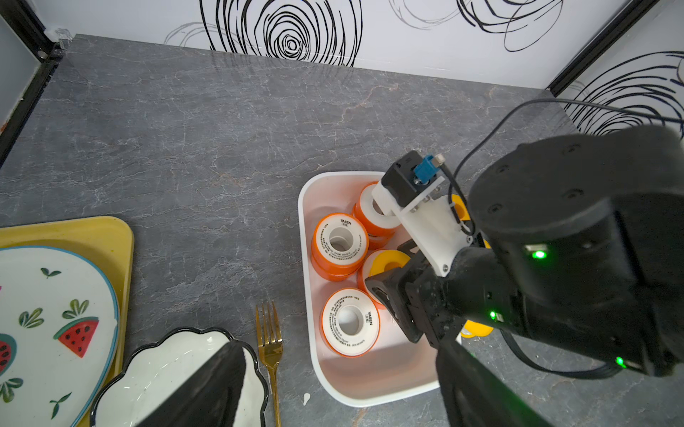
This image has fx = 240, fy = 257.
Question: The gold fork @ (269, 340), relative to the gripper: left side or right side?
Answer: Left

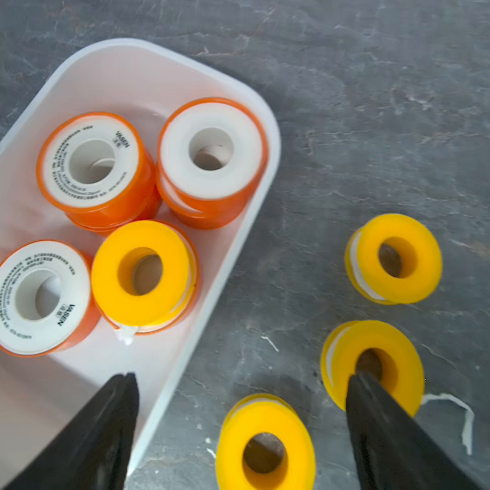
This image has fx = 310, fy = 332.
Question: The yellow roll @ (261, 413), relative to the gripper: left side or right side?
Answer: Right

